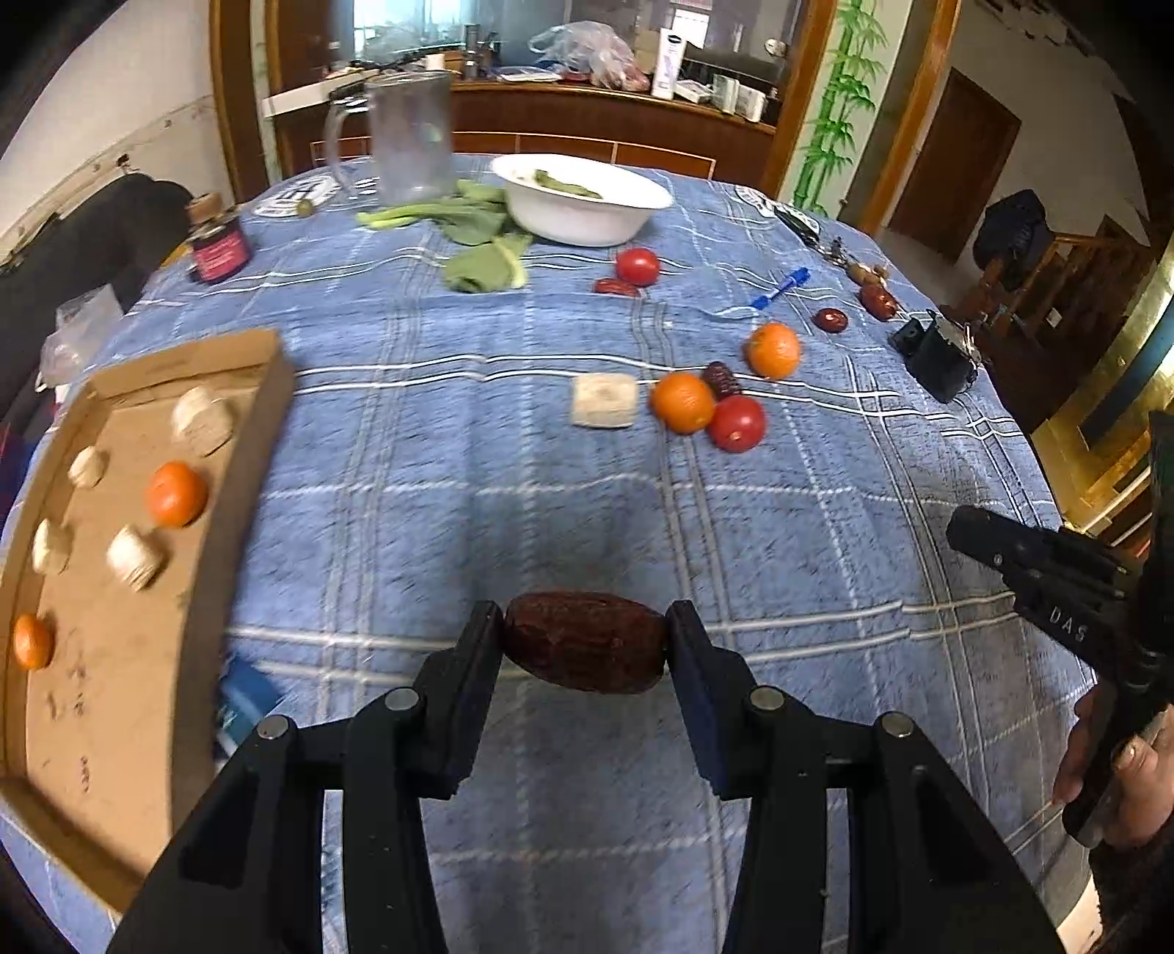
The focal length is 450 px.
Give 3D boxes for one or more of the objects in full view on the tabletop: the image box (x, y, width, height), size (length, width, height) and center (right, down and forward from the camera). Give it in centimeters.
red cherry tomato: [707, 395, 59, 59]; [2.7, 2.3, 2.2]; [7.6, -2.5, 22.2] cm

